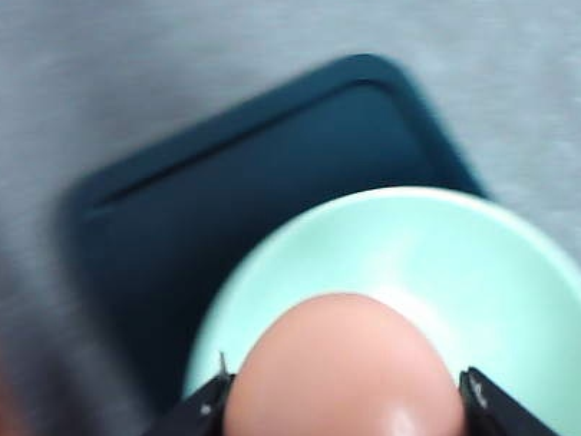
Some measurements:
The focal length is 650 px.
[request] Estimate how far from the lens the dark tray near column 233, row 192 is. (in millimeters) A rough figure will do.
[reply] 280 millimeters
[request] What's the distance from my viewpoint to the green bowl near column 521, row 293 (millimeters)? A rough figure will do.
[reply] 232 millimeters
[request] If you measured straight from the dark tray near column 233, row 192 to the green bowl near column 521, row 293 with a ruler, what would you get (millimeters)? A rough figure will do.
[reply] 125 millimeters
[request] Which one is farther, camera-wise: pixel column 35, row 276 or pixel column 512, row 73?
[reply] pixel column 512, row 73
[request] From where the camera sits, does pixel column 162, row 109 lie nearer than pixel column 355, row 224? (Y/N)
[reply] N
